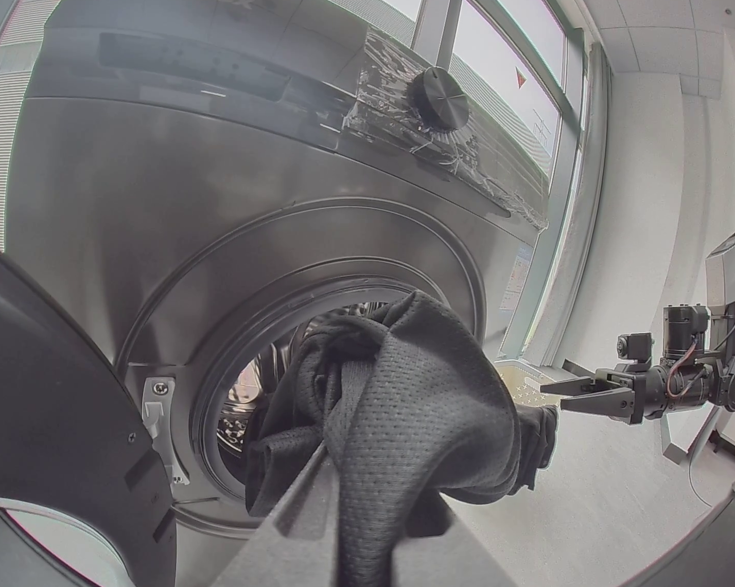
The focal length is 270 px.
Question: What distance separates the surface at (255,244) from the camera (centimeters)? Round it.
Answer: Around 17 cm.

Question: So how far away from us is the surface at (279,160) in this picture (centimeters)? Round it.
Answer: The depth is 16 cm.

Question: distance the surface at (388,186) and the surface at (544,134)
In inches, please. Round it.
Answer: approx 80 in

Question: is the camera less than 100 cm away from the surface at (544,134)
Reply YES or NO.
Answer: NO

